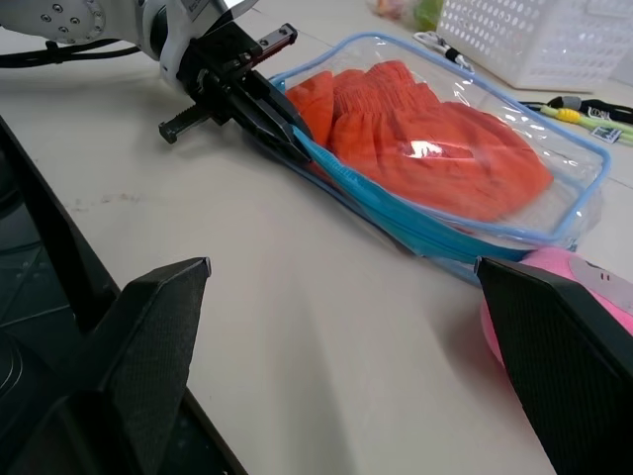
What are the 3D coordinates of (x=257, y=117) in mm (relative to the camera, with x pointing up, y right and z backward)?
(81, -37, -266)

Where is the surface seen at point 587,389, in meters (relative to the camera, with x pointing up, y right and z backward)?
(-0.025, 0.044, -0.062)

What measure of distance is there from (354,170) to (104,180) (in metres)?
0.16

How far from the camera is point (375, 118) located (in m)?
0.30

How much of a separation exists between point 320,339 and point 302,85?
0.725 feet

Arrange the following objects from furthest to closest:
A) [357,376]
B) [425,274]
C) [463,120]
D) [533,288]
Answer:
[463,120] → [425,274] → [357,376] → [533,288]

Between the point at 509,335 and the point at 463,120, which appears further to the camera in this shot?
the point at 463,120

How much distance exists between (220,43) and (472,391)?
0.26 m

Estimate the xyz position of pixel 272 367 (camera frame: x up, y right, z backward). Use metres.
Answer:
(-0.058, -0.017, -0.172)

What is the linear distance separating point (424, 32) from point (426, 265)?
1.927 ft

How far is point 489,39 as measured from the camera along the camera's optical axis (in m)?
0.55

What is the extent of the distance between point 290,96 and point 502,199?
0.18 meters

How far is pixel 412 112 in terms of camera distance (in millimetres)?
309

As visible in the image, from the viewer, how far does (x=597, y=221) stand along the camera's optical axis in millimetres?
284

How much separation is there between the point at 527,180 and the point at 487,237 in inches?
3.09

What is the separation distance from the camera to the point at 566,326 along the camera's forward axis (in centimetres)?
6.7

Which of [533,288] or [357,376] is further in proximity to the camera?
[357,376]

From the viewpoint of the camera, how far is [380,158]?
27.8cm

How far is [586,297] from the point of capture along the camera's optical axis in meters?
0.07

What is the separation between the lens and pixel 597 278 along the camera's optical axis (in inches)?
7.38

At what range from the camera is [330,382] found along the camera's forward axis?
0.17 meters

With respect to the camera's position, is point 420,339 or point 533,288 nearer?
point 533,288

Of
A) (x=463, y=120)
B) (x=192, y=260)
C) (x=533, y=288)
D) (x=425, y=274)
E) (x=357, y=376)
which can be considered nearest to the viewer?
(x=533, y=288)
